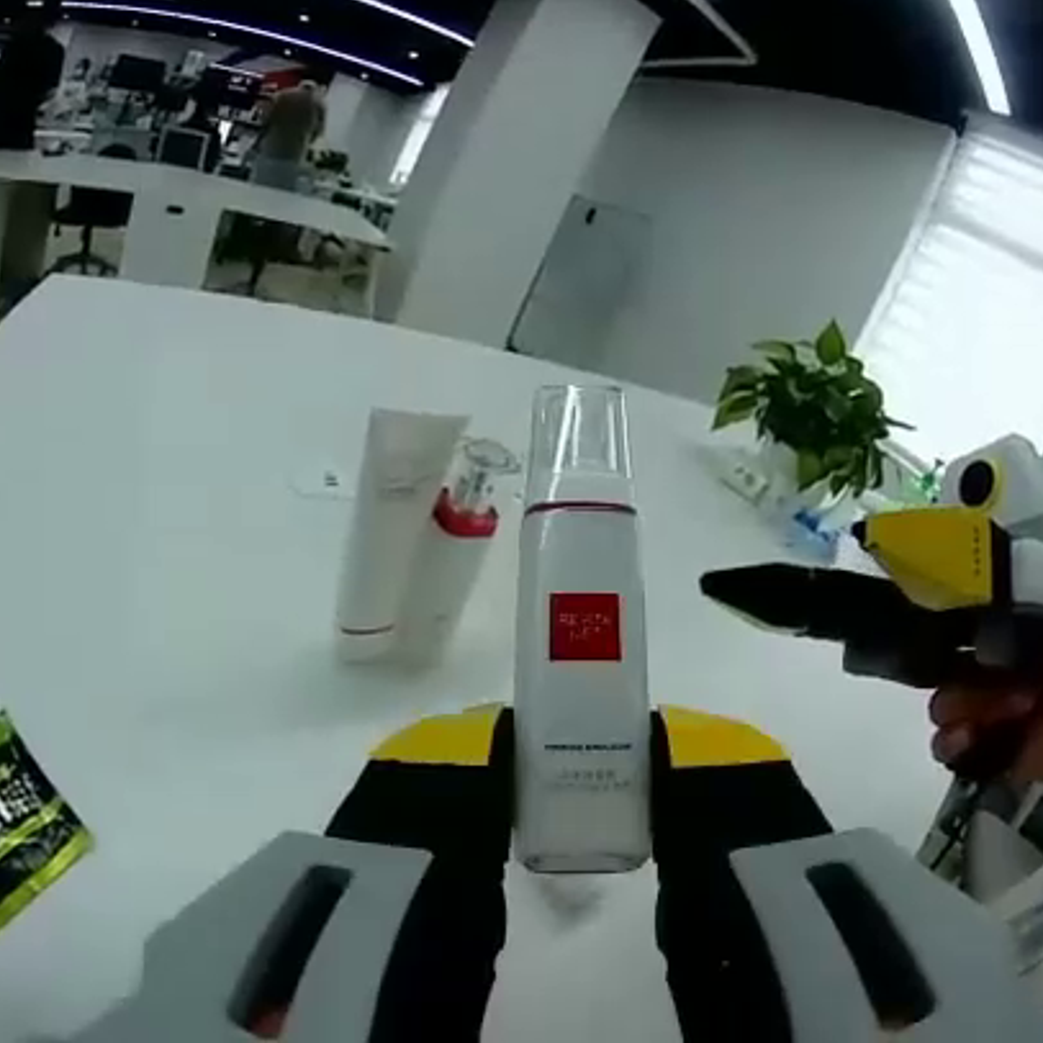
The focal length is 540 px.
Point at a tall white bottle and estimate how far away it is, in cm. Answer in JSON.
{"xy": [579, 643], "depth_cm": 10.6}
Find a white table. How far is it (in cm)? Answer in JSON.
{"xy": [109, 530], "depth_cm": 30.2}
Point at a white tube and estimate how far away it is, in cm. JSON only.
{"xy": [389, 530], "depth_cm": 29.3}
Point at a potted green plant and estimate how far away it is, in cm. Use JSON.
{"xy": [815, 407], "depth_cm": 90.4}
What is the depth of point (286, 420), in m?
0.560
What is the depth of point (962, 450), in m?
1.855
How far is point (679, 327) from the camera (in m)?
2.932
